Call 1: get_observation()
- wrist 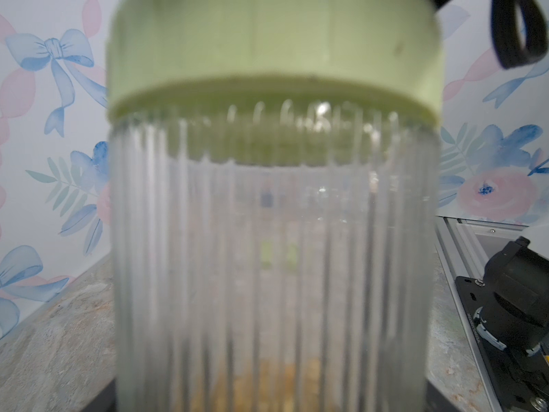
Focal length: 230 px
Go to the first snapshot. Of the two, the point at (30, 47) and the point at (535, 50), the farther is the point at (30, 47).
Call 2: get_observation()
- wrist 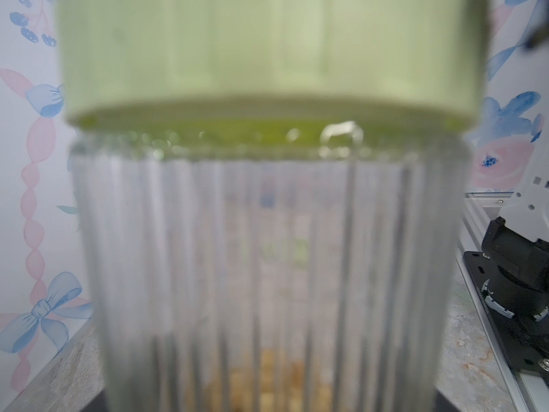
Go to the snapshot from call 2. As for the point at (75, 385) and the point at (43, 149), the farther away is the point at (43, 149).
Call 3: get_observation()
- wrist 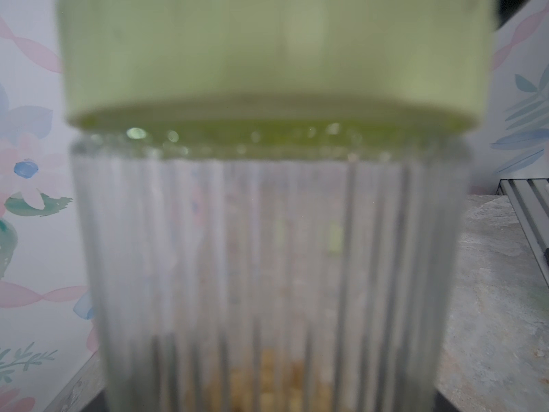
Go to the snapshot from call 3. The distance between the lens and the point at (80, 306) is 456 mm.
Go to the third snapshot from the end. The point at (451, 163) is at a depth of 544 mm.
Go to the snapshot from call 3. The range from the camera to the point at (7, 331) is 372 mm.
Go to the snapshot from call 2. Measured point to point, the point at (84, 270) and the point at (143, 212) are 570 mm apart.
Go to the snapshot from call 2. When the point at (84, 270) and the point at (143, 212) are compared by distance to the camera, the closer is the point at (143, 212).
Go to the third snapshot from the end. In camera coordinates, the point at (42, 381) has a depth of 316 mm.
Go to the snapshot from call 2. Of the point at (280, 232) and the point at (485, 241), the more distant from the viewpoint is the point at (485, 241).
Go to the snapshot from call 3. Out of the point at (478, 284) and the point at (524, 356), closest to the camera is the point at (524, 356).
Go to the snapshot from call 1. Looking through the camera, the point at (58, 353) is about 349 mm away.
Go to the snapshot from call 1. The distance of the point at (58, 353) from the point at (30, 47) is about 487 mm.
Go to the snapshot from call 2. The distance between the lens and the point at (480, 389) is 293 mm.
